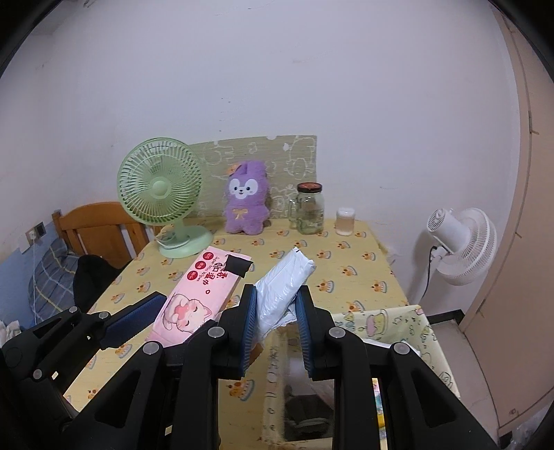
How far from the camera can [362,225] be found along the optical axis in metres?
0.665

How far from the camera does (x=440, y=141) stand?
21.17 inches

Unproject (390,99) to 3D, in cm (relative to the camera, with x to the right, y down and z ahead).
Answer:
(37.3, -44.8, 50.7)

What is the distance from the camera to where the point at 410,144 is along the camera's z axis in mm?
568

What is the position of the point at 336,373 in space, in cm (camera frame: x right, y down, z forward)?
(2.3, 5.0, 6.5)

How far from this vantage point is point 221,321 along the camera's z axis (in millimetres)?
89

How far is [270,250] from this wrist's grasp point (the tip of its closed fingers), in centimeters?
43.3

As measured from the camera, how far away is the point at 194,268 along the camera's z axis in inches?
5.96

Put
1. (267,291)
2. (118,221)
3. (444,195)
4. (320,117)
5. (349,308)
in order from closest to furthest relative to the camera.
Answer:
(267,291) → (349,308) → (320,117) → (444,195) → (118,221)

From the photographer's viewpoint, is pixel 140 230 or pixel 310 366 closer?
pixel 310 366

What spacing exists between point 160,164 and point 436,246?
86.3 centimetres

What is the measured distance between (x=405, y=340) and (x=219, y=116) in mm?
732

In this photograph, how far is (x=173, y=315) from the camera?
12.7cm

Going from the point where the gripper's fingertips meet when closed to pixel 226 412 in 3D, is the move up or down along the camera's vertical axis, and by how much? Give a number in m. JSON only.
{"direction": "down", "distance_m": 0.196}

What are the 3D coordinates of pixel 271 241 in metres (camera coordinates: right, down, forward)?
(-0.010, 0.009, 0.604)

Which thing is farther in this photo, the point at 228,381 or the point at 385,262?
the point at 385,262

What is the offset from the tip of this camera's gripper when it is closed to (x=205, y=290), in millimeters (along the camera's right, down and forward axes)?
(-49, -1, 8)

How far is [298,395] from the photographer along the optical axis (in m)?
0.206

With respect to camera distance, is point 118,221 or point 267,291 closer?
point 267,291

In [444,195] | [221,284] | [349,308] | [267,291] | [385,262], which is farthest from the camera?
[444,195]

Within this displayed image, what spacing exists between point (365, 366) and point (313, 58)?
729 millimetres

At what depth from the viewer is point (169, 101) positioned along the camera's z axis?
1.817ft

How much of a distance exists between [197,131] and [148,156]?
28.2 centimetres

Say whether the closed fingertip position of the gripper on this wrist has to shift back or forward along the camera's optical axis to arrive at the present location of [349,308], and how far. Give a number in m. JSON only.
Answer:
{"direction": "forward", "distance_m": 0.237}

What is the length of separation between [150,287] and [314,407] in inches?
17.14

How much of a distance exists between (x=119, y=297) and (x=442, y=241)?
3.111 ft

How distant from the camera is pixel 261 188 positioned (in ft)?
2.024
